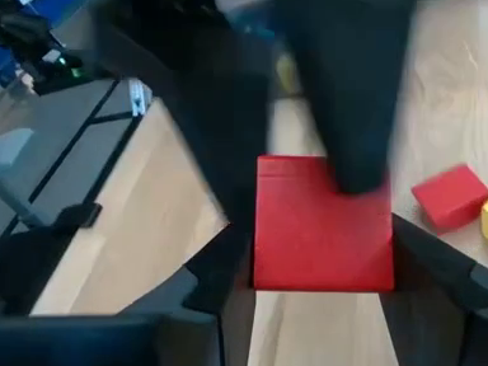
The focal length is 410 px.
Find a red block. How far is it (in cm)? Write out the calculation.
Pixel: (323, 230)
Edges: (257, 224), (390, 224)
Size in the image = 390 - 257 = 133 px
Real size ≈ 2.9 cm
Depth = focal length × real size / size in the image = 410 × 2.9 / 133 = 8.9 cm
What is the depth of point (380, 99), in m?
0.079
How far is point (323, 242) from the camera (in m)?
0.089
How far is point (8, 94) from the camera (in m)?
3.281
